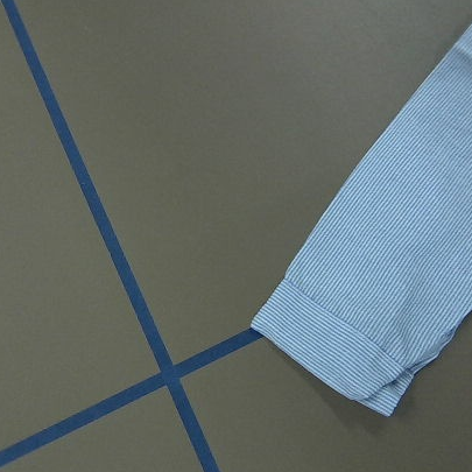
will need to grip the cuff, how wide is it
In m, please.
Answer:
0.043
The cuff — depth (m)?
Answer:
0.391
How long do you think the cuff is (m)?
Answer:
0.114
